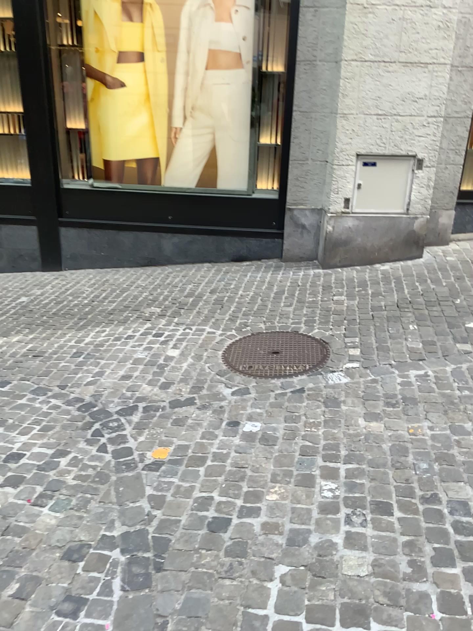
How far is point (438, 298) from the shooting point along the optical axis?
13.3 ft

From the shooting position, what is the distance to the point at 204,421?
9.08ft

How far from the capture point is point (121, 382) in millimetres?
3273

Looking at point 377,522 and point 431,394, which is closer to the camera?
point 377,522

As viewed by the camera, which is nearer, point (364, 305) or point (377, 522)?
point (377, 522)

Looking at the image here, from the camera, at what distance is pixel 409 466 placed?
2.27 metres

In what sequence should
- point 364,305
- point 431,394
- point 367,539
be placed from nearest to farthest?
1. point 367,539
2. point 431,394
3. point 364,305

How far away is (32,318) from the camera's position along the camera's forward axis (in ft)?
14.6

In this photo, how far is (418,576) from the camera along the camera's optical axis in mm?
1720

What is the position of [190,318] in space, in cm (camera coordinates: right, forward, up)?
(-37, 420, -8)

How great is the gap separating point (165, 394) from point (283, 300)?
1.64 m

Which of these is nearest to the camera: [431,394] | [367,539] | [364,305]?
[367,539]

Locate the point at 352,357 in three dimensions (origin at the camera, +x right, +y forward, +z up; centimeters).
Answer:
(75, 335, -31)

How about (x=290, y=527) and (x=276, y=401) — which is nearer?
(x=290, y=527)

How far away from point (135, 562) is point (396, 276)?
3.44 meters

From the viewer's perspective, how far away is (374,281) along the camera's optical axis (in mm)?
4547

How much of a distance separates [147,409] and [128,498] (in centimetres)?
76

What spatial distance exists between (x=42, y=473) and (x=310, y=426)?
1303 millimetres

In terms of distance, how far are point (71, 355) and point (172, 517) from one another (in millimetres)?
1930

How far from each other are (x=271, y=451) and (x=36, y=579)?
111cm

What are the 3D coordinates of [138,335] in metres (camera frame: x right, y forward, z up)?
(-0.74, 3.95, -0.20)

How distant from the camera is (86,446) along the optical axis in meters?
2.61

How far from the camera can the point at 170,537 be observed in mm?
1985
